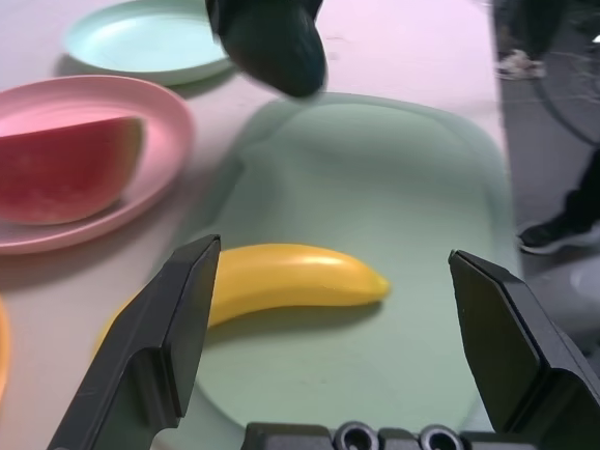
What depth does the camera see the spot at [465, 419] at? 18.9 cm.
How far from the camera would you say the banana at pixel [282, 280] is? 21.4 cm.
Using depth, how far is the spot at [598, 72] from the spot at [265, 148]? 256.4 cm.
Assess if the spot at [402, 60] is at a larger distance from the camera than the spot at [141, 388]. Yes.
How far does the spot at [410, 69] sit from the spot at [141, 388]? 43.7 cm.
